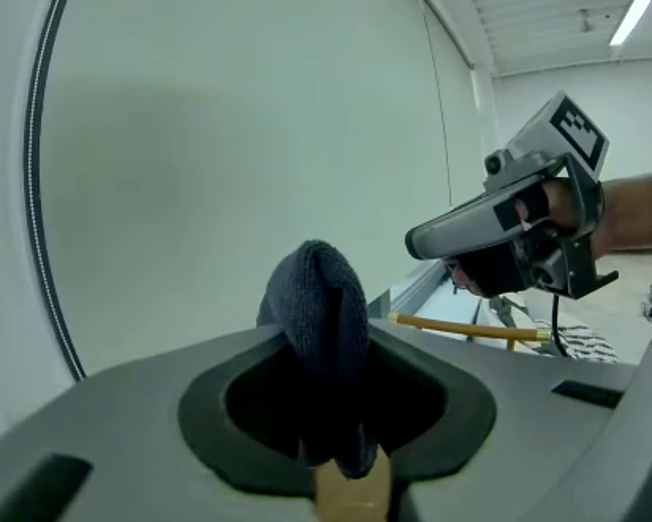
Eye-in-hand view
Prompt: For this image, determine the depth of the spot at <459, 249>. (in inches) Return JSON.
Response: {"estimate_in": 6.2}

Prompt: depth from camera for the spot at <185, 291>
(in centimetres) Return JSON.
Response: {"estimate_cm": 40.3}

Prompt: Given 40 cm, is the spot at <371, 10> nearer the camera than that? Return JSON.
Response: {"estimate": false}

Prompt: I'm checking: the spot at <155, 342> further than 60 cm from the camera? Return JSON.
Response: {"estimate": false}

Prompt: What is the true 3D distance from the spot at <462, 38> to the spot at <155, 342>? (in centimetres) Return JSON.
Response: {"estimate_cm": 309.5}

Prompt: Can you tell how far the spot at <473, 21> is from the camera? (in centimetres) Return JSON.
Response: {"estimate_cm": 137.2}

